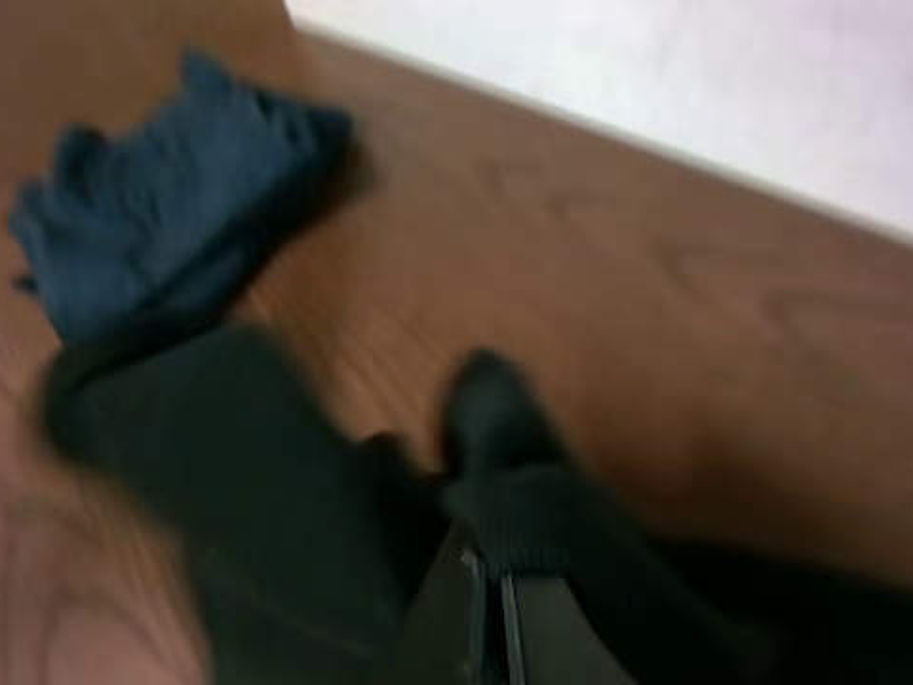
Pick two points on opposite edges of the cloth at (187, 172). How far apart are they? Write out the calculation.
Physical size ≈ 27.1 cm
Edge pixels: (52, 321), (264, 89)
Size in pixels = √((264 − 52)² + (321 − 89)²) = 314 px
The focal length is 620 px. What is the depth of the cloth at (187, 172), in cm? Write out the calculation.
Distance from the camera = focal length × physical size ÷ size in pixels = 620 × 27.1 ÷ 314 = 53.5 cm
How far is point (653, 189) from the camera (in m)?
0.52
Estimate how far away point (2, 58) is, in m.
0.73
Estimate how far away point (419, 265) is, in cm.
51.4
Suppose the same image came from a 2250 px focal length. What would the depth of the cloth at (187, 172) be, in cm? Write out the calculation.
Distance from the camera = focal length × physical size ÷ size in pixels = 2250 × 27.1 ÷ 314 = 194.2 cm
